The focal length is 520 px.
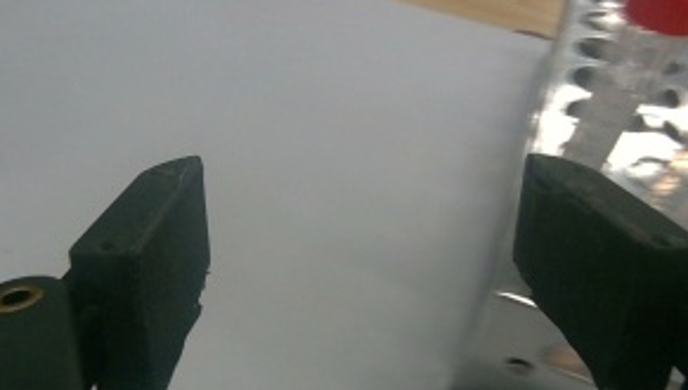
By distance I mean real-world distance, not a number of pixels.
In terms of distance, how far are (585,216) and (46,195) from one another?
25.2 cm

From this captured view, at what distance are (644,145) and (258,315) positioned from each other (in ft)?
0.520

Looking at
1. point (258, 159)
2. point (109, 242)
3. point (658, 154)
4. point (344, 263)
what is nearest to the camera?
point (109, 242)

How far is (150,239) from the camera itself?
7.2 cm

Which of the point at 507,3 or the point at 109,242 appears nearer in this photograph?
the point at 109,242

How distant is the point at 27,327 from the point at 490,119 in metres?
0.273

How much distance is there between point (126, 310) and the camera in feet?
0.230

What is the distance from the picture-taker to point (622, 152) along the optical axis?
17.9 centimetres

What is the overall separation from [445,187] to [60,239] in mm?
187

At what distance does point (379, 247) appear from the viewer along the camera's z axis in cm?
23.8

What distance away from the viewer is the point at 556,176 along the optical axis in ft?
0.304

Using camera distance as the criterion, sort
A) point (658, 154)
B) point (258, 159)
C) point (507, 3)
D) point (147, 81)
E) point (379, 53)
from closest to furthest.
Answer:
point (658, 154)
point (258, 159)
point (147, 81)
point (379, 53)
point (507, 3)

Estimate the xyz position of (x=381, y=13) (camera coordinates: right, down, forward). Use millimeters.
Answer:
(27, -130, 368)

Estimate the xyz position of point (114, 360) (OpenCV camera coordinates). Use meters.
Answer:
(-0.033, 0.024, 0.073)

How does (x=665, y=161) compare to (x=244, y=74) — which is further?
(x=244, y=74)

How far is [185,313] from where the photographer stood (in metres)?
0.087

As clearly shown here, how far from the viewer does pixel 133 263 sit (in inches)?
2.68

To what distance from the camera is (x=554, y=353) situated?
0.152m

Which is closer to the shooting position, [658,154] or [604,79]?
[604,79]

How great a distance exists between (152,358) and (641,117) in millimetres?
189

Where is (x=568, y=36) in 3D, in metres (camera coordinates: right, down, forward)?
(0.098, -0.069, 0.227)

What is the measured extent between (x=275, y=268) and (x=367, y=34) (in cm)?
19.3

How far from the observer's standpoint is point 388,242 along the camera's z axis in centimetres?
24.0
